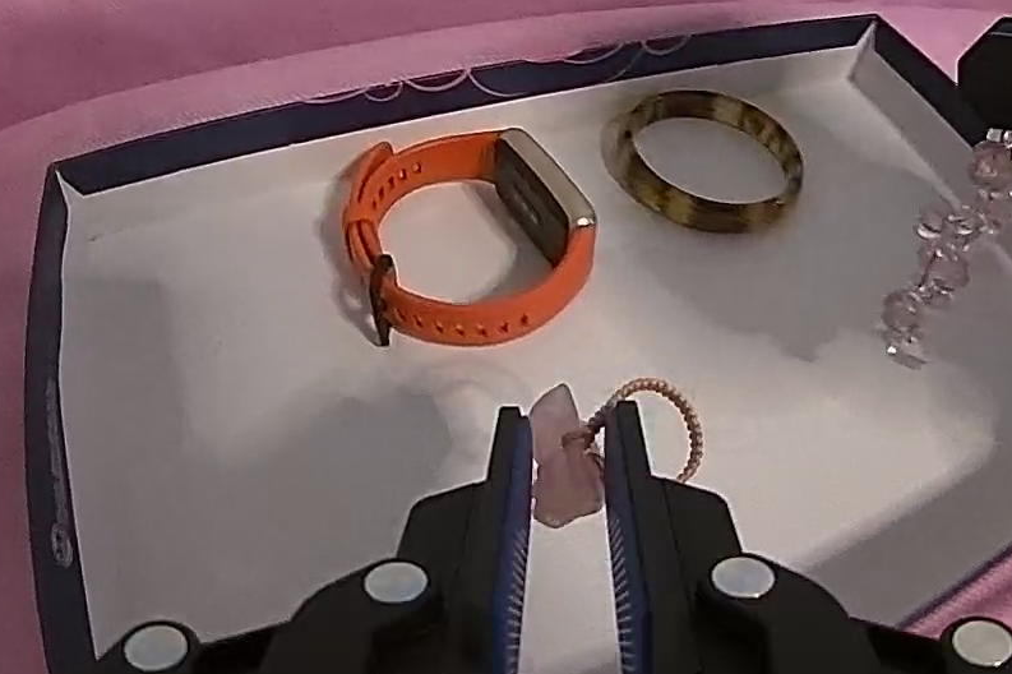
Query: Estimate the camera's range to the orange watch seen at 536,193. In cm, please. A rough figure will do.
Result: 21 cm.
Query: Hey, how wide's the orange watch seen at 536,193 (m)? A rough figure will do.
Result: I'd say 0.06 m.
